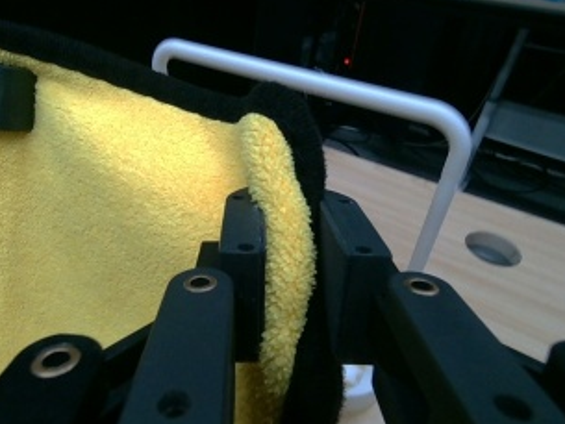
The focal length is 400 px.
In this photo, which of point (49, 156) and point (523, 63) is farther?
point (523, 63)

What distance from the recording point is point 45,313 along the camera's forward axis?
0.15 m

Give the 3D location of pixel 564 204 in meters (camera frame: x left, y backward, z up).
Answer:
(-1.119, -1.677, 0.030)

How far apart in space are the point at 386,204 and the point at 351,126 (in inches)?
67.81

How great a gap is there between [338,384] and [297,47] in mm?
1483

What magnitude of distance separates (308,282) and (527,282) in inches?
13.71

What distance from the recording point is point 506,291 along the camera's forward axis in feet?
1.16

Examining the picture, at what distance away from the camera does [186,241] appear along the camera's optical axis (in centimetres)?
11.2

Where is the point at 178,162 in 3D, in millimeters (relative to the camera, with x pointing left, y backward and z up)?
(35, -133, 17)

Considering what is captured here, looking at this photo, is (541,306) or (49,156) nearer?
(49,156)

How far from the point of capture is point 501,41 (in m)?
1.68

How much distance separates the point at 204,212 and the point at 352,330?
0.05m

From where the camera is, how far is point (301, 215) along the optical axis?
96mm

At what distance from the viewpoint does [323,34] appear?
184.9cm

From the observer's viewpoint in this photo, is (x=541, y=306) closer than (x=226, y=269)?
No

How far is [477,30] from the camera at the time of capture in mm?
1716

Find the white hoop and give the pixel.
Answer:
(382, 97)

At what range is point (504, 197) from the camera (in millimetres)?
1682
